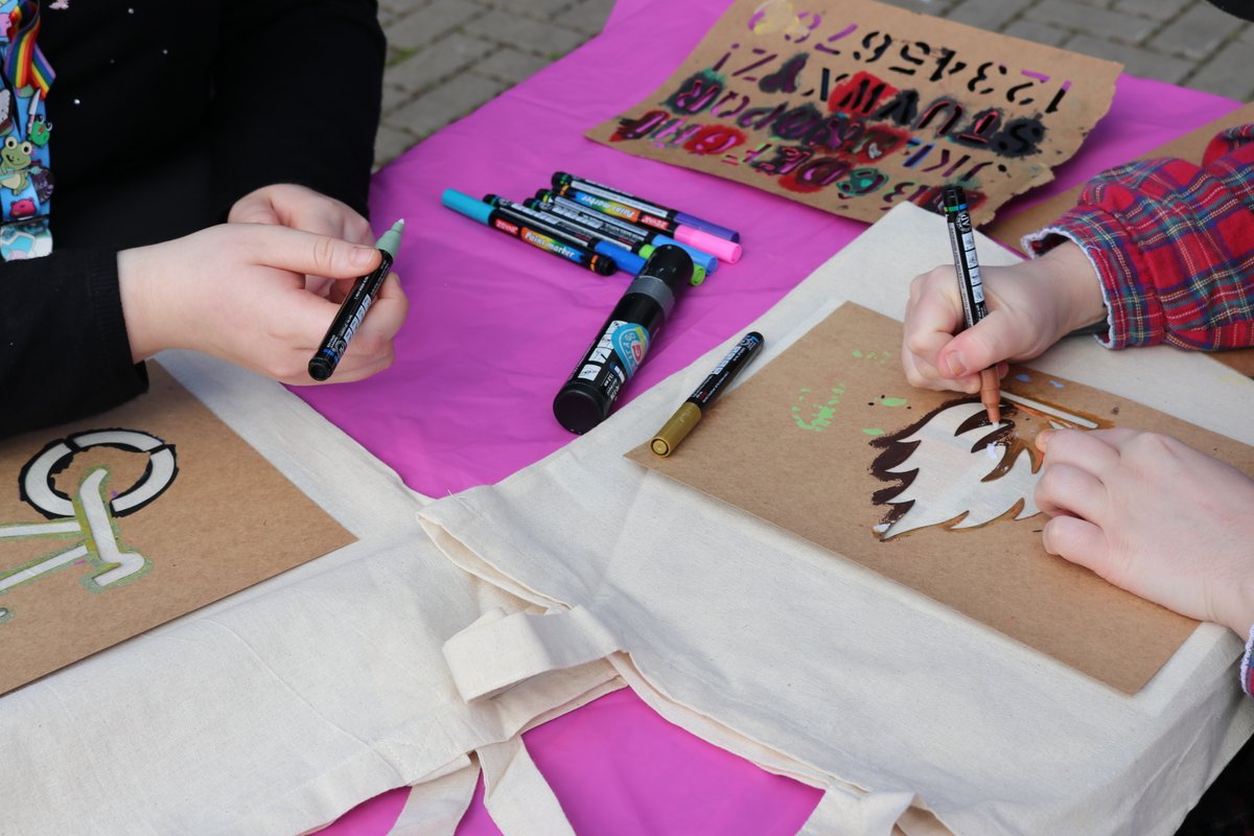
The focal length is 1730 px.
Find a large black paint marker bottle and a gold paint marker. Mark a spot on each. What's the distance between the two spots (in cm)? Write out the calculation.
Large black paint marker bottle: at (623, 340), depth: about 103.3 cm
Gold paint marker: at (704, 395), depth: about 97.9 cm
Gap in the image plane: about 5.7 cm
Depth gap = 103.3 - 97.9 = 5.4 cm
Straight-line distance = sqrt(gap in the image plane^2 + depth gap^2) = sqrt(5.7^2 + 5.4^2) = 7.9 cm
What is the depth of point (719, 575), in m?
0.891
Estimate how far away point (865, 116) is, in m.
1.242
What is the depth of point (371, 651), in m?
0.862
